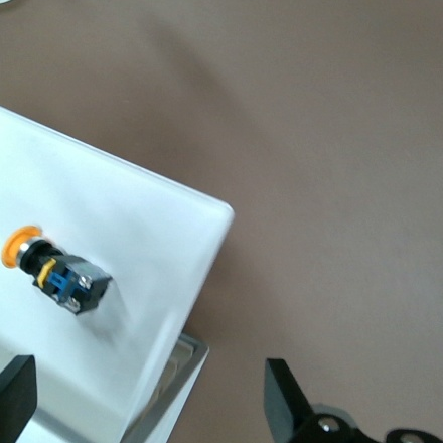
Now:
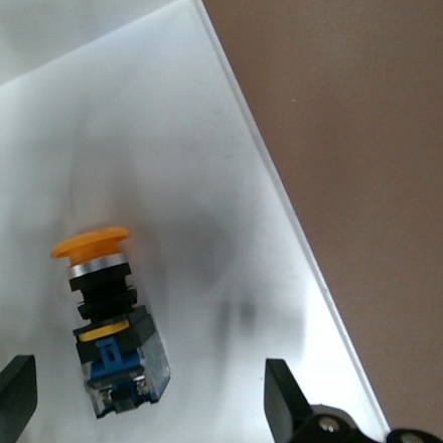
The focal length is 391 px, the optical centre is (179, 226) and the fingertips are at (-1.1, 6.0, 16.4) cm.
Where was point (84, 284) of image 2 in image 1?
[23, 262]
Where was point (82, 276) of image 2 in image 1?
[21, 259]
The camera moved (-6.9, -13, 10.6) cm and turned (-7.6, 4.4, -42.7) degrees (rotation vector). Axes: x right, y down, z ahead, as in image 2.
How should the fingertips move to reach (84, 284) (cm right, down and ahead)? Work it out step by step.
Match in image 1: (23, 262)
Lens distortion: small
Corrected for the turn = (23, 262) rotated by (7.6, -4.4, 42.7) degrees = (24, 83)
Shift in y = 83 - 284 = -201 px
Pixels from centre = 83 - 226 = -143 px
Depth = (focal length * move down - pixels from centre * move ahead) / shift = (391 * (-13) - (-143) * 10.6) / (-201) = (-5083 - (-1515.8)) / (-201) = -3567.2 / (-201) = 17.7 cm
Right of the camera = (x - centre x) * depth / focal length = (84 - 179) * 17.7 / 391 = -4.3 cm
Down from the camera = (y - centre y) * depth / focal length = (284 - 226) * 17.7 / 391 = 2.6 cm
From the fingertips = (right, down, depth) - fingertips = (-4.3, 2.6, 17.7) - (-1.1, 6.0, 16.4) = (-3.2, -3.4, 1.3) cm
If I closed now, would that point be between the fingertips? no
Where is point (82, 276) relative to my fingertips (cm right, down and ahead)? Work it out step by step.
Match in image 1: (21, 259)
Lens distortion: small
Corrected for the turn = (21, 259) rotated by (7.6, -4.4, 42.7) degrees = (24, 79)
Shift in y = 79 - 276 = -197 px
Pixels from centre = 79 - 226 = -147 px
Depth = (focal length * move down - pixels from centre * move ahead) / shift = (391 * (-13) - (-147) * 10.6) / (-197) = (-5083 - (-1558.2)) / (-197) = -3524.8 / (-197) = 17.9 cm
Right of the camera = (x - centre x) * depth / focal length = (82 - 179) * 17.9 / 391 = -4.4 cm
Down from the camera = (y - centre y) * depth / focal length = (276 - 226) * 17.9 / 391 = 2.3 cm
From the fingertips = (right, down, depth) - fingertips = (-4.4, 2.3, 17.9) - (-1.1, 6.0, 16.4) = (-3.3, -3.7, 1.5) cm
If I closed now, would that point be between the fingertips? no
